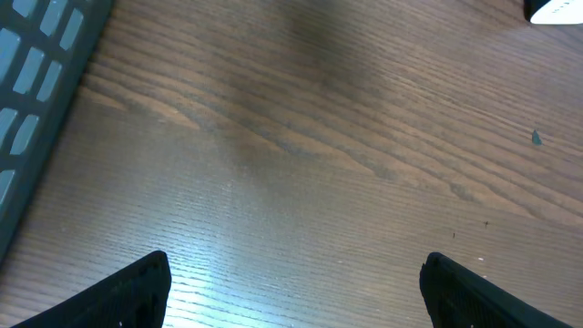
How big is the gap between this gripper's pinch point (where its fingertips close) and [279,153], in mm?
170

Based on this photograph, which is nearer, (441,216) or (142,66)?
(142,66)

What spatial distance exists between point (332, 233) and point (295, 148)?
83mm

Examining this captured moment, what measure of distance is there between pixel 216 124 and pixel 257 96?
4.3 centimetres

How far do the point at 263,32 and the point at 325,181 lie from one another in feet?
0.471

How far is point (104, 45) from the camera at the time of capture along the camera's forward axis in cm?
23.8

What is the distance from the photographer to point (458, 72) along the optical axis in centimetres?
29.4

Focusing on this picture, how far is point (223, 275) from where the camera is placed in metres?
0.247

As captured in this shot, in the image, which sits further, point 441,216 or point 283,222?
point 441,216

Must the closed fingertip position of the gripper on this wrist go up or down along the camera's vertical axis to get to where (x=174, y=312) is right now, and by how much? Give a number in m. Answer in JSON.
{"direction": "down", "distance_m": 0.087}

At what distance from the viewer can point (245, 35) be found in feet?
0.848

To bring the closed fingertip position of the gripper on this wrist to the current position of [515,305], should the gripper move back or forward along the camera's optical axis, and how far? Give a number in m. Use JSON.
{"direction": "back", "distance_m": 0.034}

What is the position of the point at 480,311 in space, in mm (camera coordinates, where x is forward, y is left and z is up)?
(67, -42, -33)

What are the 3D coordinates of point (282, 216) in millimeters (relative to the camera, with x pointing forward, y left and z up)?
(258, 10, -45)

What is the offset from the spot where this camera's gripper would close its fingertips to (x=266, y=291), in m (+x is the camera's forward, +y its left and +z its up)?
(0.158, 0.023, -0.075)

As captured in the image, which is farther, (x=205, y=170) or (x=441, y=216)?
(x=441, y=216)

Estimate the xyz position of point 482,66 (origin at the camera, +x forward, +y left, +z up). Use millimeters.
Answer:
(299, -192, 100)

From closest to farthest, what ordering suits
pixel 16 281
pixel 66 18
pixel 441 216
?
pixel 66 18
pixel 16 281
pixel 441 216

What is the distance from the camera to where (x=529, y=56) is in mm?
309

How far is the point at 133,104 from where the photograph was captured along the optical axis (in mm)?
240

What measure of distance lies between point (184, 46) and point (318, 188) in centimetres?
16.8

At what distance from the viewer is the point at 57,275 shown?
226 millimetres

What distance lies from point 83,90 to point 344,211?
24.0cm

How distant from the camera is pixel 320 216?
0.263 meters

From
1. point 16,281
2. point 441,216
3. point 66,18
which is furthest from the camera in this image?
point 441,216

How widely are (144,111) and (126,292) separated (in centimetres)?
20.0

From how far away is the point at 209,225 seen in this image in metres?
0.247
